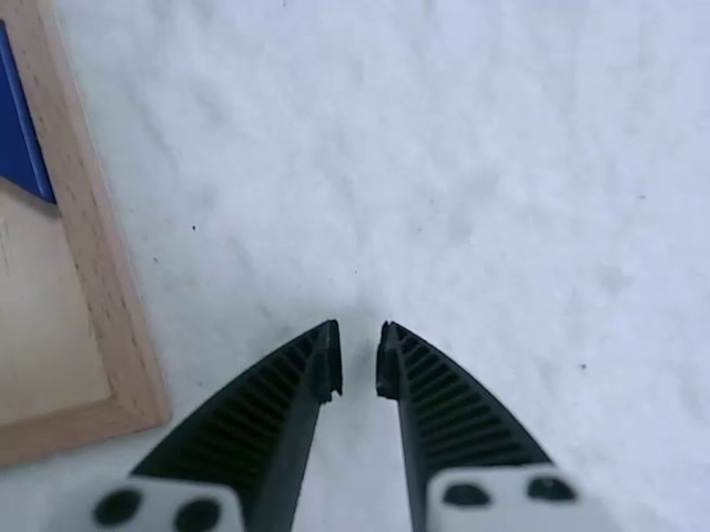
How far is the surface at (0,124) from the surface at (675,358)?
Straight line: 7.3in.
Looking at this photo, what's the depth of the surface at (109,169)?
5.3in.
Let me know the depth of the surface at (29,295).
It's 5.2in away.
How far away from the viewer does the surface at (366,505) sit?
It's about 5.4in away.
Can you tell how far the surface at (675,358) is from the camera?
The surface at (675,358) sits about 5.3in away.
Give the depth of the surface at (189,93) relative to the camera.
I'd say 5.2in.
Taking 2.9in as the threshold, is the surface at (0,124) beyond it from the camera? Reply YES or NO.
YES
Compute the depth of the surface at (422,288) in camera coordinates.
Depth: 5.3in.
